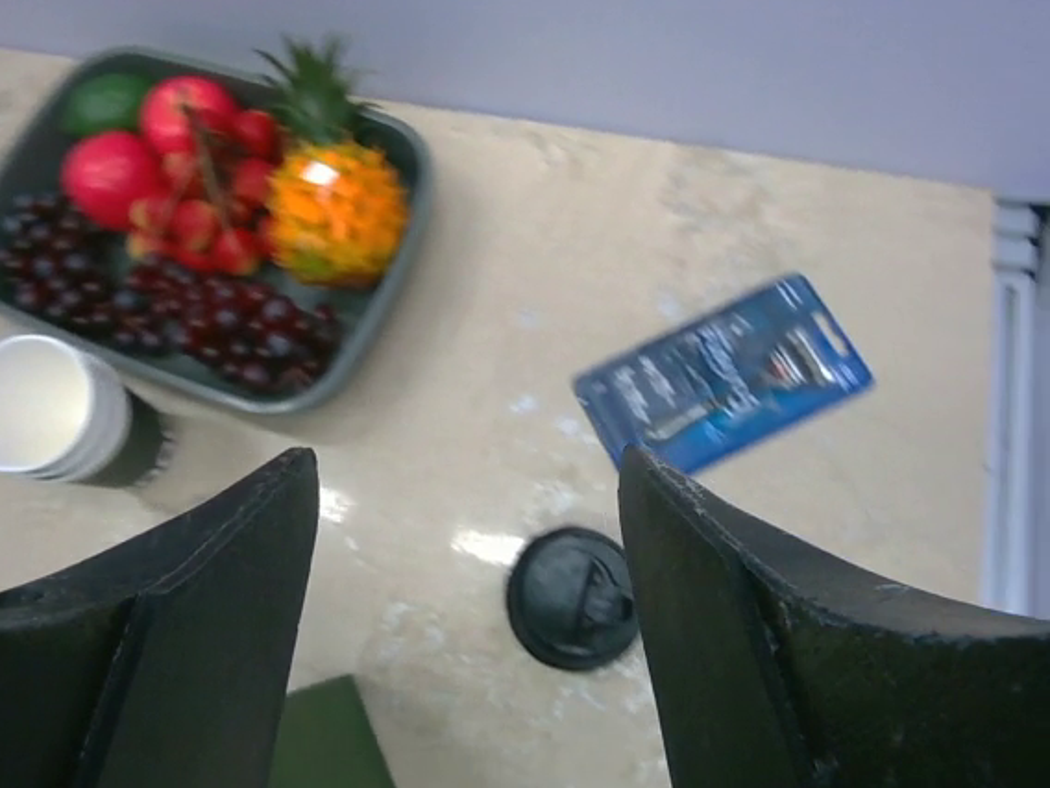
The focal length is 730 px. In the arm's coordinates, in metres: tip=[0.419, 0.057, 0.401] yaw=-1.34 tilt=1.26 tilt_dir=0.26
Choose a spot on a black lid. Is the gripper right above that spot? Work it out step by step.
Black lid: at (572, 605)
Spot straight below the gripper: (528, 602)
Error right in the image ≈ 0.029 m
Error up in the image ≈ -0.003 m
Image right, in the arm's axes = (cos(yaw), sin(yaw)) = (cos(-1.34), sin(-1.34)) = (0.229, -0.973)
Image up, in the arm's axes = (-sin(yaw), cos(yaw)) = (0.973, 0.229)
Move = error right × image right + error up × image up = 0.029 × (0.229, -0.973) + (-0.003) × (0.973, 0.229) = (0.004, -0.029) m
Goal = tip + move = (0.419, 0.057) + (0.004, -0.029) = (0.423, 0.028) m
Distance to move = √(0.004² + (-0.029)²) = 0.029 m
Lined up (within 0.02 m)? 0.029 ≥ 0.02, so no
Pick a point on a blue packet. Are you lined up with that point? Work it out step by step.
Blue packet: at (710, 387)
Spot straight below the gripper: (528, 602)
Error right in the image ≈ 0.137 m
Error up in the image ≈ 0.149 m
Image right, in the arm's axes = (cos(yaw), sin(yaw)) = (cos(-1.34), sin(-1.34)) = (0.229, -0.973)
Image up, in the arm's axes = (-sin(yaw), cos(yaw)) = (0.973, 0.229)
Move = error right × image right + error up × image up = 0.137 × (0.229, -0.973) + 0.149 × (0.973, 0.229) = (0.176, -0.099) m
Goal = tip + move = (0.419, 0.057) + (0.176, -0.099) = (0.595, -0.042) m
Distance to move = √(0.176² + (-0.099)²) = 0.202 m
Lined up (within 0.02 m)? 0.202 ≥ 0.02, so no
